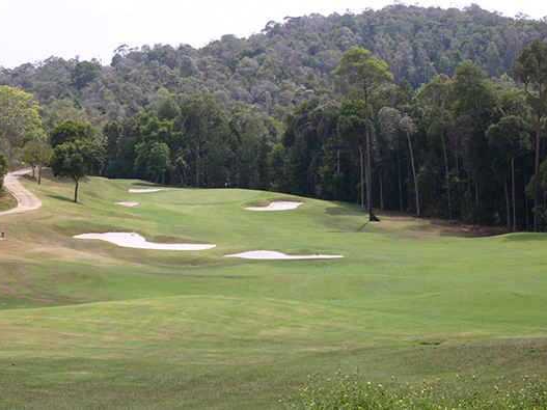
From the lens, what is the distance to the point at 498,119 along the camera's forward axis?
197ft

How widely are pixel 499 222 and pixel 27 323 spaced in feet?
189

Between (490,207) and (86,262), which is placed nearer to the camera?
(86,262)

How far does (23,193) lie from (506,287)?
4980 cm

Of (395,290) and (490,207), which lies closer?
(395,290)

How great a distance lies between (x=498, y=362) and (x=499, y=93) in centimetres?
5758

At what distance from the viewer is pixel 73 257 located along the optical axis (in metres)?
32.9

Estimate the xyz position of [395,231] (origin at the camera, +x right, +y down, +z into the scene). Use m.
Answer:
(12.14, 2.67, 56.20)

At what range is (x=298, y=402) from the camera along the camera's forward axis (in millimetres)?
9004

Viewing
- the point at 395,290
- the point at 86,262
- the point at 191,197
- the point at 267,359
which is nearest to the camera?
the point at 267,359

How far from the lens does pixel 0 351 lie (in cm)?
1299

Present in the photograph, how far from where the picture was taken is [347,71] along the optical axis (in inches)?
2565

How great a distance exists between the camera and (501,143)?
190 ft

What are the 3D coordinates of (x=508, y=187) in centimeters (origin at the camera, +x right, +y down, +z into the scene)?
(2565, -193, 6189)

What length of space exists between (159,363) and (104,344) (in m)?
2.95

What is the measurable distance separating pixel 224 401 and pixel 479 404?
4.18 meters

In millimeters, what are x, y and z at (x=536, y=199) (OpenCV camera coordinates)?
(25294, -498, 54483)

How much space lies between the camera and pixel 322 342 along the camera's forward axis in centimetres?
1556

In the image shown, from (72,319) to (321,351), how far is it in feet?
26.3

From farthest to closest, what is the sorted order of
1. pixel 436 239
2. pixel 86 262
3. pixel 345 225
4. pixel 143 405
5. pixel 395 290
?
pixel 345 225, pixel 436 239, pixel 86 262, pixel 395 290, pixel 143 405

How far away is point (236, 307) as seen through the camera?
19.7 m

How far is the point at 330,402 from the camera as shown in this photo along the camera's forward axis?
850 centimetres
